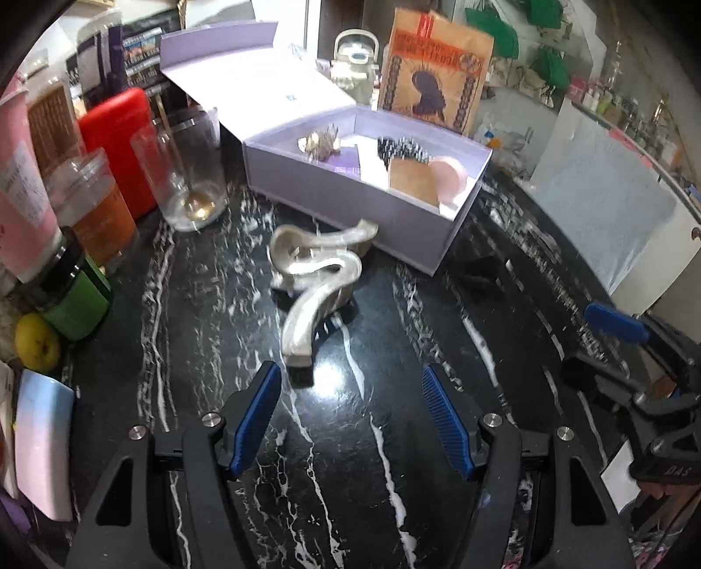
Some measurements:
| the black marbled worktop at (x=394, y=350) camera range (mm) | 177 |
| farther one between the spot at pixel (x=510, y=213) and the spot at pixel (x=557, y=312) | spot at pixel (x=510, y=213) |
